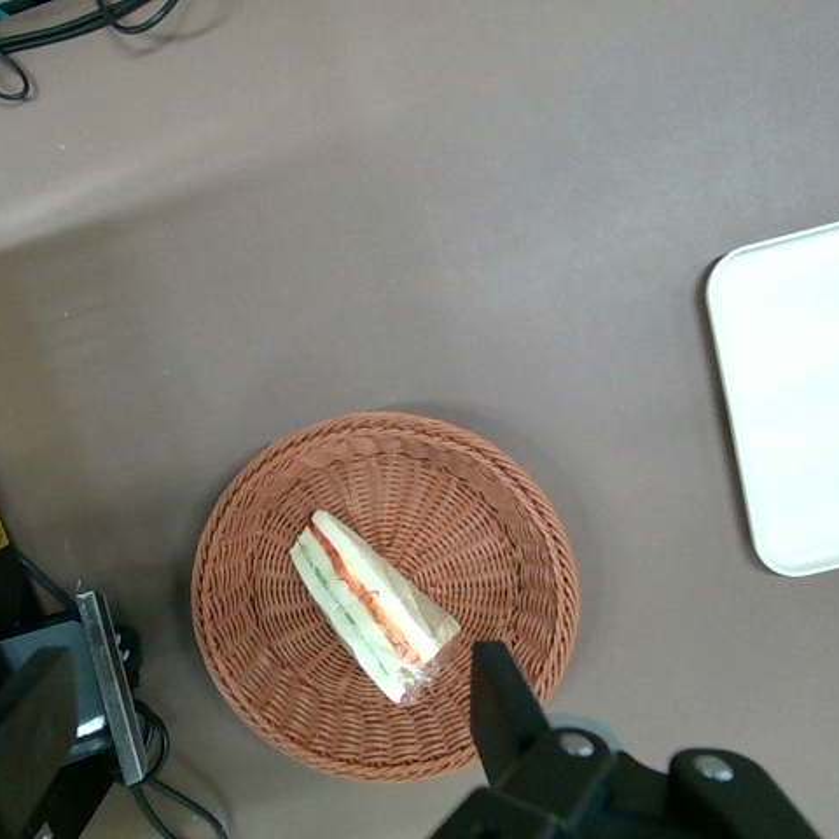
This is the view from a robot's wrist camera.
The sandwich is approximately 0.061 metres in width.
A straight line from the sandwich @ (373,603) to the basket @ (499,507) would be 0.132 metres long.
